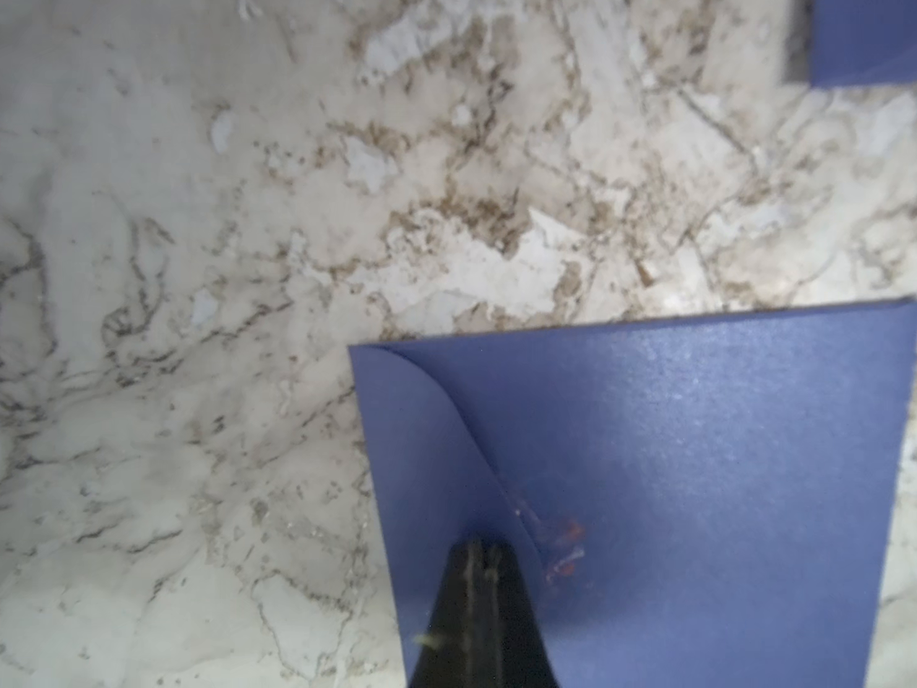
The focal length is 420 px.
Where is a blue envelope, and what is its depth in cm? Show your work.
Position in the image: (675, 459)
Edge pixels: (383, 531), (893, 493)
Apparent size = √((893 − 383)² + (531 − 493)²) = 511 px
Real size ≈ 10.2 cm
Depth = focal length × real size / apparent size = 420 × 10.2 / 511 = 8.4 cm
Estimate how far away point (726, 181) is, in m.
0.068
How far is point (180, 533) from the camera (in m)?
0.098
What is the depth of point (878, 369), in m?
0.074
